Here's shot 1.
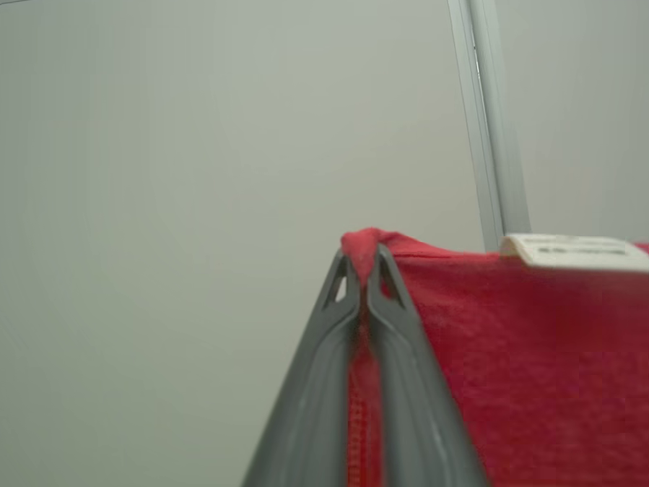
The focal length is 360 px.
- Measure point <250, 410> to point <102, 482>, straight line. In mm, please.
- about 219 mm
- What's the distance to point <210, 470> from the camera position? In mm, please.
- about 504 mm
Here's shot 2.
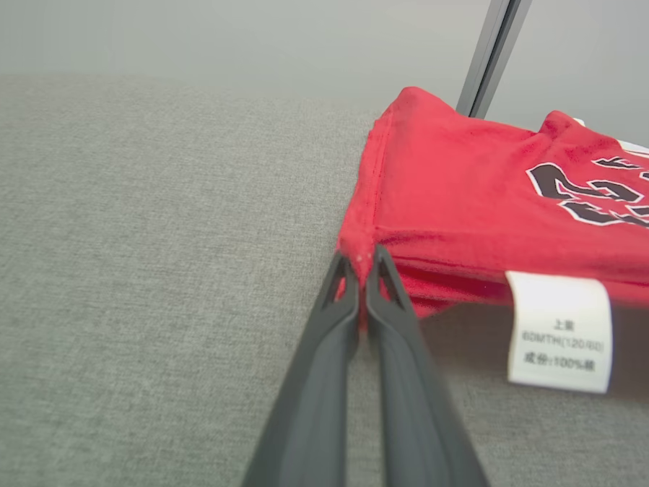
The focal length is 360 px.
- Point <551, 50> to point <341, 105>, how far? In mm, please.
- about 488 mm
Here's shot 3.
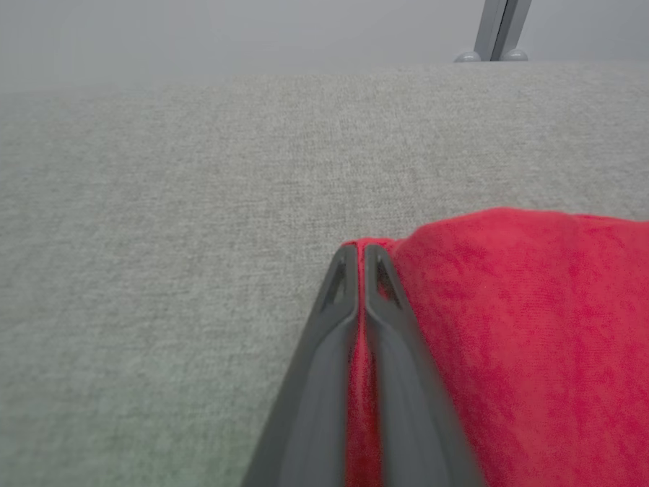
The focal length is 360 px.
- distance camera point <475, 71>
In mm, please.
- about 185 mm
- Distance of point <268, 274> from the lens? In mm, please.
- about 112 mm
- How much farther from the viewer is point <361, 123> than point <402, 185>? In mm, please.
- about 29 mm
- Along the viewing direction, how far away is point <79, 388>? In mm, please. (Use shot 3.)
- about 98 mm
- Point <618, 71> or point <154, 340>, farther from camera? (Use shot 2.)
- point <618, 71>
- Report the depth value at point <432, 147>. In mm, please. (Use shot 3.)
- about 144 mm
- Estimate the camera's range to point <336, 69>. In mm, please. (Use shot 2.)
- about 637 mm
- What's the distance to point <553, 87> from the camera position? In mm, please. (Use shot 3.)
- about 168 mm
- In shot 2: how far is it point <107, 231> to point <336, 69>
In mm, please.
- about 553 mm
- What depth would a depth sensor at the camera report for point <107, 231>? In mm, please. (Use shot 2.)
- about 200 mm
